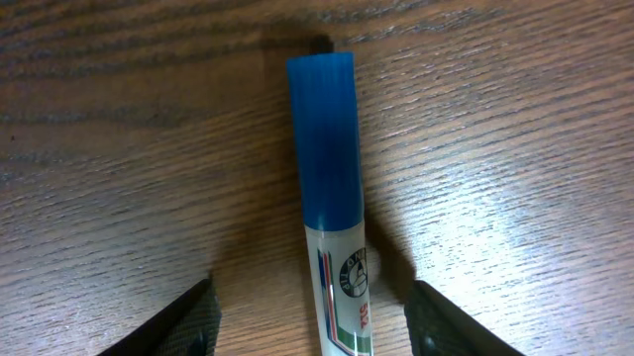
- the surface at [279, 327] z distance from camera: 0.102 meters
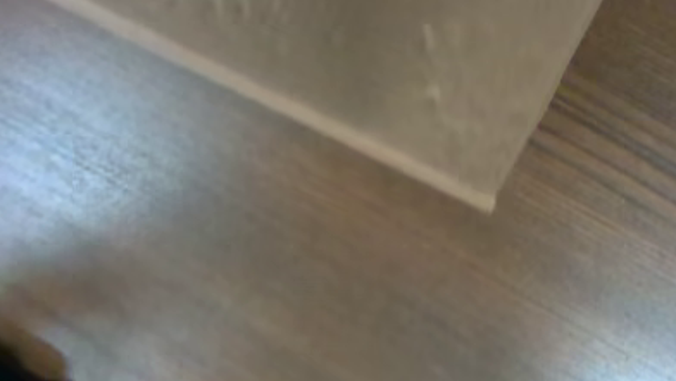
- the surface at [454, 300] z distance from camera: 0.288 meters
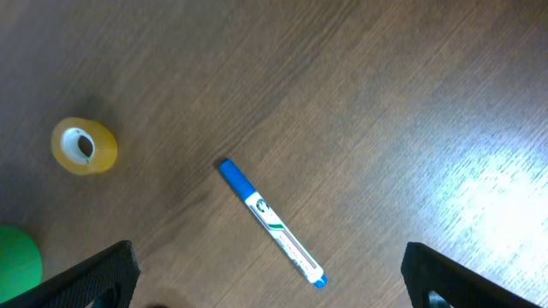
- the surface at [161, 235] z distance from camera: 0.272 meters
